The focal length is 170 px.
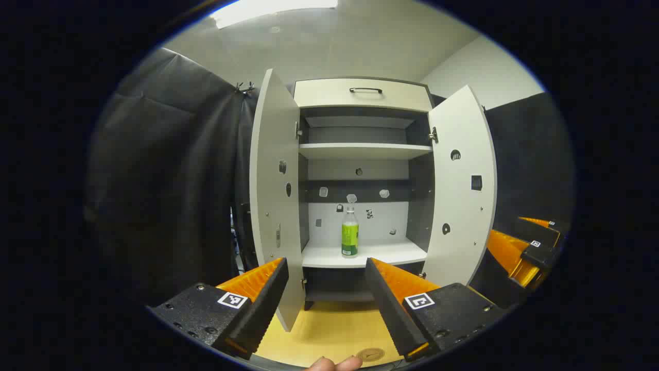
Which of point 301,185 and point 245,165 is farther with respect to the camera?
point 245,165

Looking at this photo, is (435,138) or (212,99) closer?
(435,138)

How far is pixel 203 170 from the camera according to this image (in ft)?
1.909

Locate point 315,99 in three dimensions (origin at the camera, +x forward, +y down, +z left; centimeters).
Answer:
(48.5, -34.2, 4.4)

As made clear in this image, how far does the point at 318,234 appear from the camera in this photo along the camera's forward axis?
752 millimetres

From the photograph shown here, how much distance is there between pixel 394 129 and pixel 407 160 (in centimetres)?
19.3

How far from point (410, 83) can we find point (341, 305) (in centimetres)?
113.9

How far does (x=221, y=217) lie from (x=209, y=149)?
382 millimetres

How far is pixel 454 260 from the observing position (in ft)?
0.994

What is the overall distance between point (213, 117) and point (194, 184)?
0.395 m

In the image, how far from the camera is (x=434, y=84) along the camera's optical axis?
147.1 centimetres

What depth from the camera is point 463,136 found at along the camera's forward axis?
11.69 inches

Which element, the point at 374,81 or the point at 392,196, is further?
the point at 392,196

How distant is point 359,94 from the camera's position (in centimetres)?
47.4

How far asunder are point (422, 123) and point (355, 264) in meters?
0.635

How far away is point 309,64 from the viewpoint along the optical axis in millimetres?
1265

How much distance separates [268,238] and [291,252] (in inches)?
6.28

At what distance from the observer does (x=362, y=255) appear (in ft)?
1.846

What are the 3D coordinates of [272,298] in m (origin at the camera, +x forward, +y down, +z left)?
(0.089, 0.090, 0.041)

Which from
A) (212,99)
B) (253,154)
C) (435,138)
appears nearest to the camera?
(253,154)

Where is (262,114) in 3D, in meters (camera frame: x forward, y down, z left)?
(0.253, -0.151, 0.119)

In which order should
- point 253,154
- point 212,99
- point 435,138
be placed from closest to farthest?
point 253,154, point 435,138, point 212,99

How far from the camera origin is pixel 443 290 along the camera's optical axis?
0.061m
